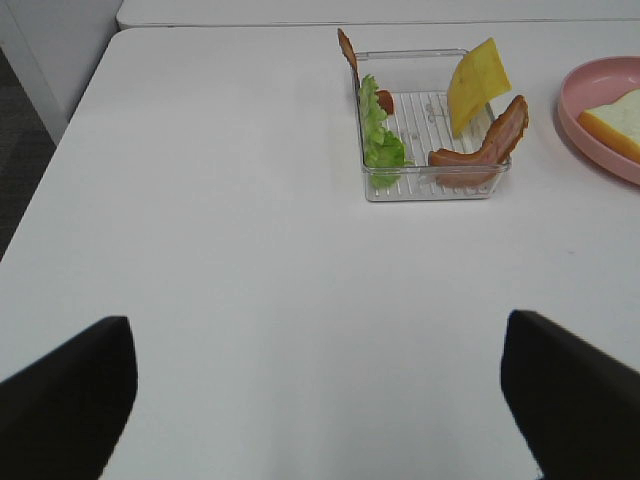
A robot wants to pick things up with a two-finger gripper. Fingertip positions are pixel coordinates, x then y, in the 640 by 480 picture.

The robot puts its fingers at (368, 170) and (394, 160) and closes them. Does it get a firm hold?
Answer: No

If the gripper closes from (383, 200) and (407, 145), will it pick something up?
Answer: Yes

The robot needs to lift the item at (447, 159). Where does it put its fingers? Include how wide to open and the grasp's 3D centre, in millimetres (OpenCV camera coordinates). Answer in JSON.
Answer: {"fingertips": [[390, 197], [411, 149]], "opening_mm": 71, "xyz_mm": [81, -44, 478]}

